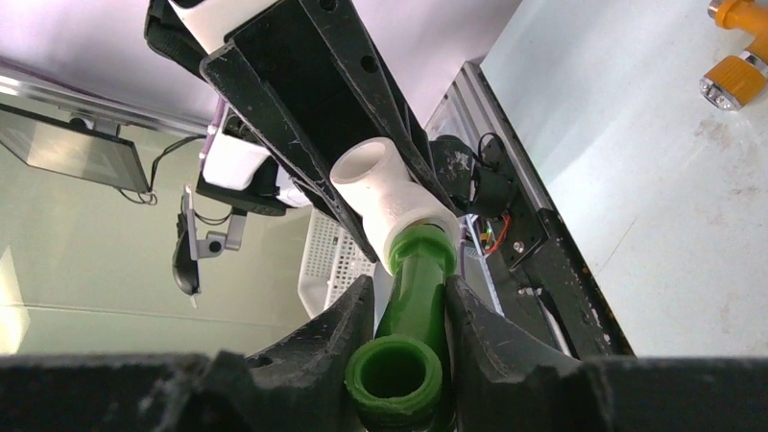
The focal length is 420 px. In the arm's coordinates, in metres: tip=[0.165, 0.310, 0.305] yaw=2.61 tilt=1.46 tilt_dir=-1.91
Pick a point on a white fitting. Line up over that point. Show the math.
White fitting: pixel (394, 204)
Where the gripper would land: (408, 280)
Offset right in the image ≈ -0.011 m
Offset up in the image ≈ 0.038 m
Image right, in the arm's axes = (cos(yaw), sin(yaw)) = (cos(2.61), sin(2.61)) = (-0.862, 0.507)
Image up, in the arm's axes = (-sin(yaw), cos(yaw)) = (-0.507, -0.862)
Move = offset right * image right + offset up * image up = -0.011 * (-0.862, 0.507) + 0.038 * (-0.507, -0.862) = (-0.010, -0.038) m
Target = tip + move = (0.165, 0.310) + (-0.010, -0.038) = (0.155, 0.272) m
Distance to move = sqrt((-0.010)^2 + (-0.038)^2) = 0.039 m
Already lined up (within 0.02 m)? 0.039 >= 0.02, so no
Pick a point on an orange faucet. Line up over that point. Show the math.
Orange faucet: pixel (736, 79)
Where the gripper would land: (408, 280)
Offset right in the image ≈ 0.047 m
Offset up in the image ≈ 0.190 m
Image right, in the arm's axes = (cos(yaw), sin(yaw)) = (cos(2.61), sin(2.61)) = (-0.862, 0.507)
Image up, in the arm's axes = (-sin(yaw), cos(yaw)) = (-0.507, -0.862)
Move = offset right * image right + offset up * image up = 0.047 * (-0.862, 0.507) + 0.190 * (-0.507, -0.862) = (-0.137, -0.140) m
Target = tip + move = (0.165, 0.310) + (-0.137, -0.140) = (0.028, 0.170) m
Distance to move = sqrt((-0.137)^2 + (-0.140)^2) = 0.196 m
Already lined up (within 0.02 m)? 0.196 >= 0.02, so no
